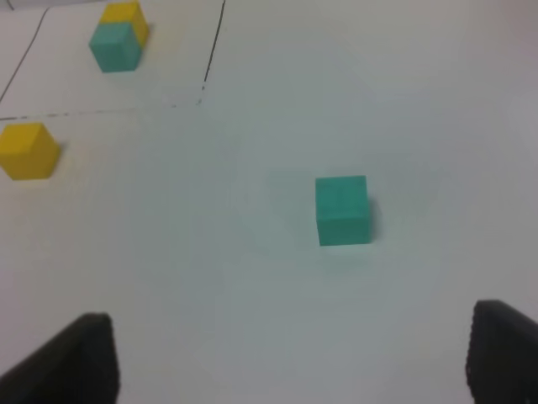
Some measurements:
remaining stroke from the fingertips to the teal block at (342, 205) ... 26.1 centimetres
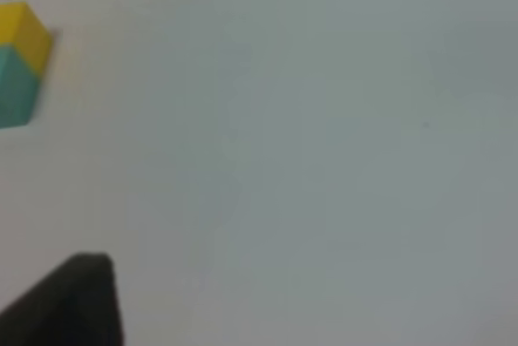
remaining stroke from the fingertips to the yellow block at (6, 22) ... 38.2 centimetres
